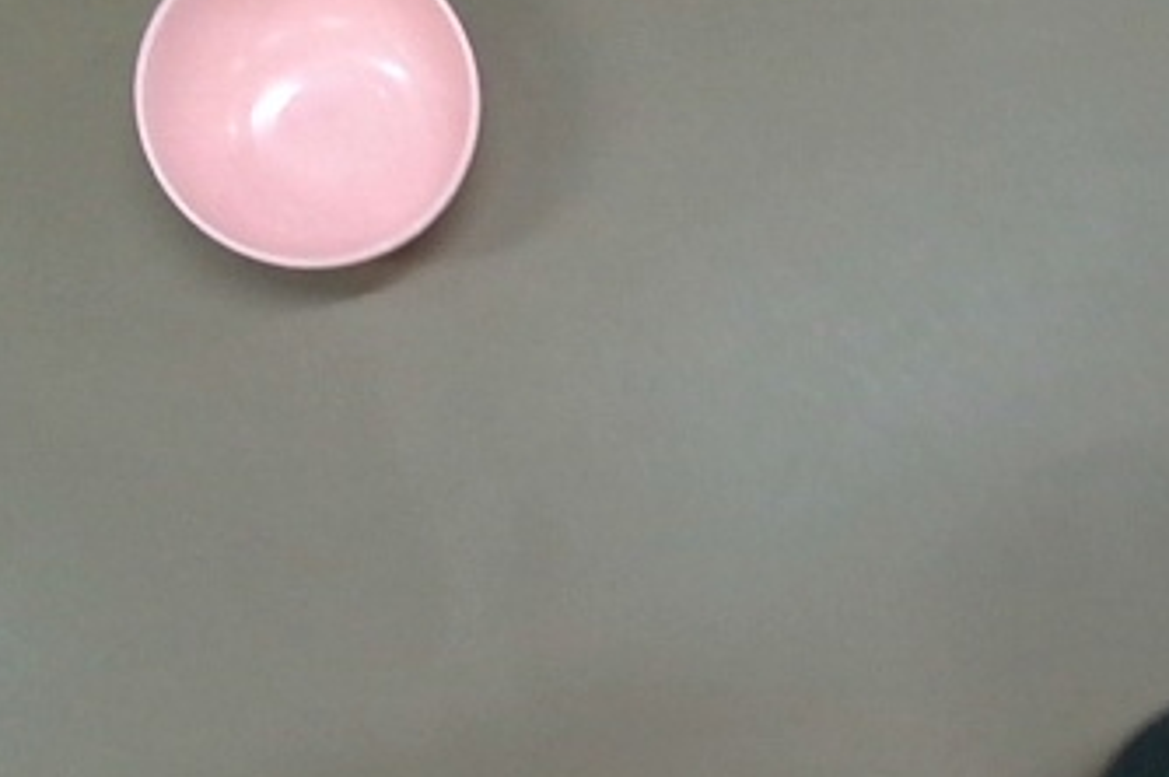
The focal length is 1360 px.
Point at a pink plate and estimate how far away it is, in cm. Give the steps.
Location: (309, 103)
Opposite edges: (134, 98), (477, 98)
Span in pixels = 477 - 134 = 343 px
Physical span ≈ 13.2 cm
Distance from the camera = focal length · physical span / span in pixels = 1360 · 13.2 / 343 = 52.3 cm
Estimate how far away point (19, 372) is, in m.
0.584
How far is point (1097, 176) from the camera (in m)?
0.601
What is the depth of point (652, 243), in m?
0.594
